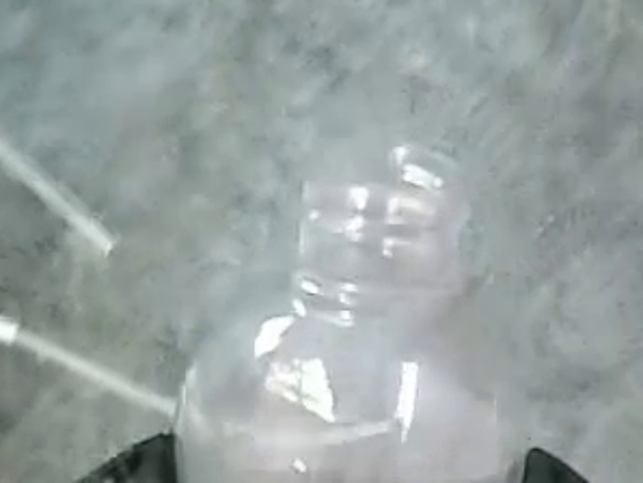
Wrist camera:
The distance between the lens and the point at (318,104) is 218 mm.
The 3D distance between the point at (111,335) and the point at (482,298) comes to 89 mm.
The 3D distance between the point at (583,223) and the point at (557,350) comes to 32 mm.
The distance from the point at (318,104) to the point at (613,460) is 115 mm.
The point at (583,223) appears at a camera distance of 225 mm.
